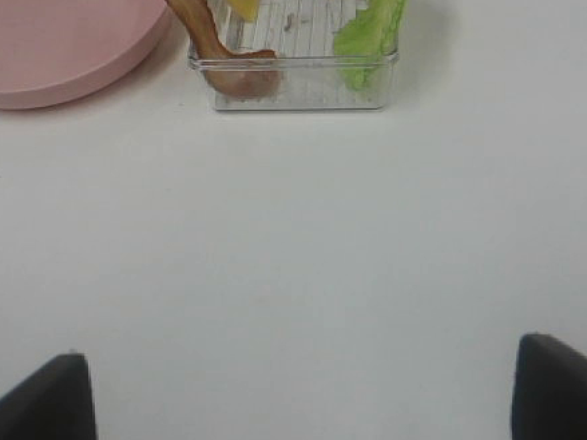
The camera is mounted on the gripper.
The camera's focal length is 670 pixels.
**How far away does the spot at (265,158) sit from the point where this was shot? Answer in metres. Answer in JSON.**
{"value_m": 0.42}

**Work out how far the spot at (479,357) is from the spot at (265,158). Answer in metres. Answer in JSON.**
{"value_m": 0.18}

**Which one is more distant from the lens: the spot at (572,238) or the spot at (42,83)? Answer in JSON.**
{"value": "spot at (42,83)"}

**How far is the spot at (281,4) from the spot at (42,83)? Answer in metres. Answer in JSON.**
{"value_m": 0.18}

